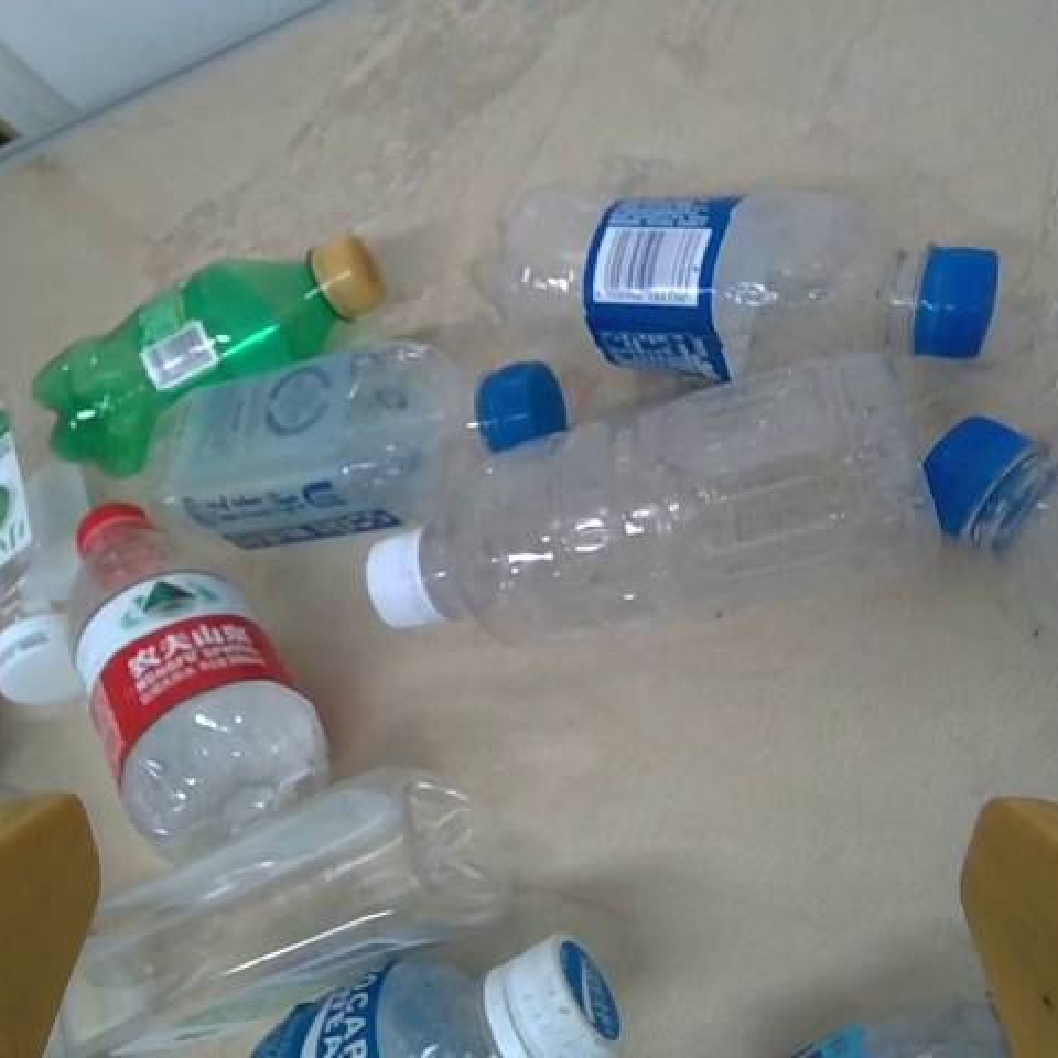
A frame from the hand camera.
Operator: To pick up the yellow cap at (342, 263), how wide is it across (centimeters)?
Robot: about 2.5 cm
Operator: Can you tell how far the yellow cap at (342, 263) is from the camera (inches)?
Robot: about 13.4 in
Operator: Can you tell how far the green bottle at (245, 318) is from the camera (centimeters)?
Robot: about 34.3 cm
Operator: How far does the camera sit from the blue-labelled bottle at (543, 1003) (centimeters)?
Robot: about 20.2 cm
